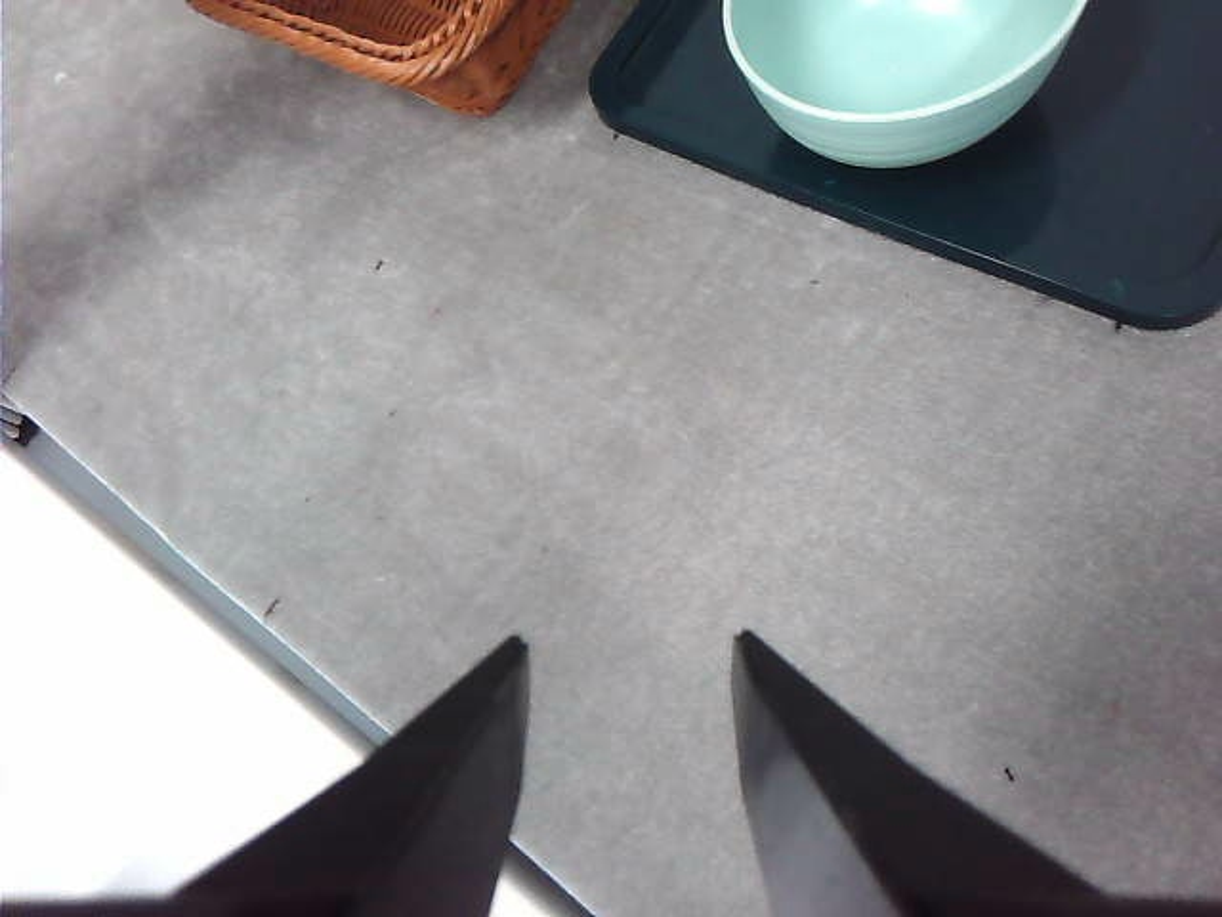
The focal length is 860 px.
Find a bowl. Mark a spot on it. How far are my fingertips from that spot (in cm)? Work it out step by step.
Where the fingertips would meet: at (633, 662), depth ≈ 12.3 cm
Bowl: at (898, 69), depth ≈ 34.3 cm
Ahead = object depth - fingertip depth = 34.3 - 12.3 = 22.0 cm
Right of the fingertips ≈ 10.7 cm
Down from the fingertips ≈ -18.3 cm
Straight-line distance = sqrt(ahead^2 + right^2 + down^2) = sqrt(22.0^2 + 10.7^2 + (-18.3)^2) = 30.6 cm
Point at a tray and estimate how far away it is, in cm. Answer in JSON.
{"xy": [1129, 213], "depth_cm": 29.6}
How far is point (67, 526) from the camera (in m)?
0.396
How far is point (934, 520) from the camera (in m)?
0.284
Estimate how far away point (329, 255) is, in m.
0.407
